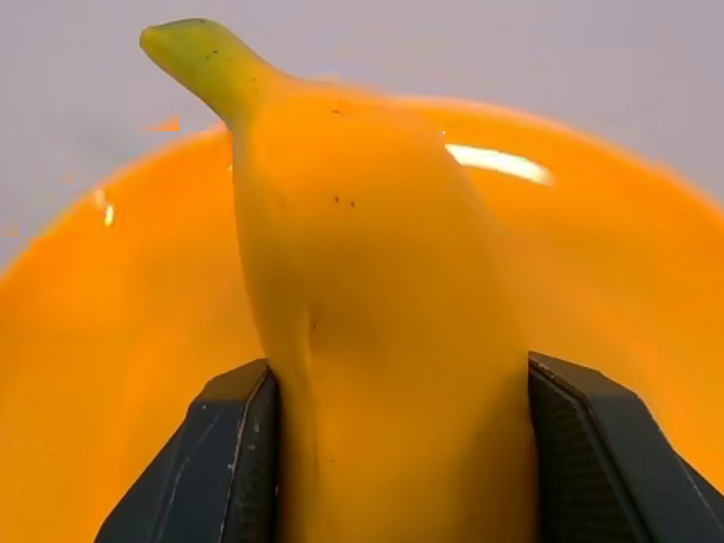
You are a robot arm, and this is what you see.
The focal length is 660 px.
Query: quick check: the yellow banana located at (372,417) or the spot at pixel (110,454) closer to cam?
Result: the yellow banana located at (372,417)
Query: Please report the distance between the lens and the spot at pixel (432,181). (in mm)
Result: around 96mm
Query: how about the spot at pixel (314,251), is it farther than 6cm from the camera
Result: yes
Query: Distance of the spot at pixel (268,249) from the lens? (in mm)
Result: around 90mm
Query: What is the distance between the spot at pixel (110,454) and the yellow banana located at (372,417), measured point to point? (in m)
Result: around 0.081m
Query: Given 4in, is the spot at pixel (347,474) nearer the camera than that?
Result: yes
